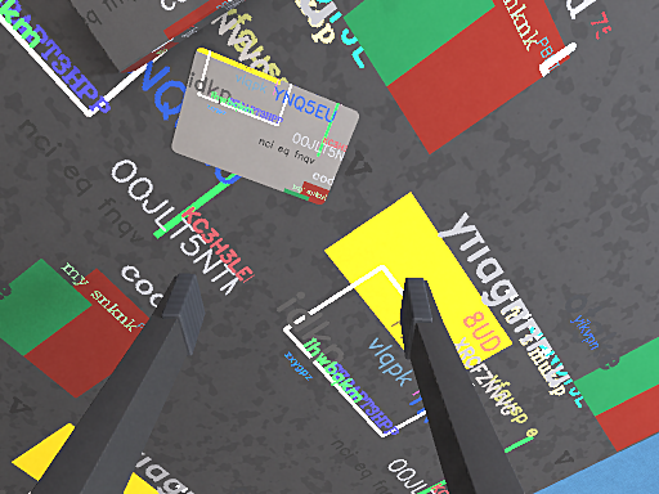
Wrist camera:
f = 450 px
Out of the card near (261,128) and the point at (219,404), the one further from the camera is the point at (219,404).
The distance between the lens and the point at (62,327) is 277 mm.
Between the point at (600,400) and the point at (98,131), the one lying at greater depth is the point at (600,400).
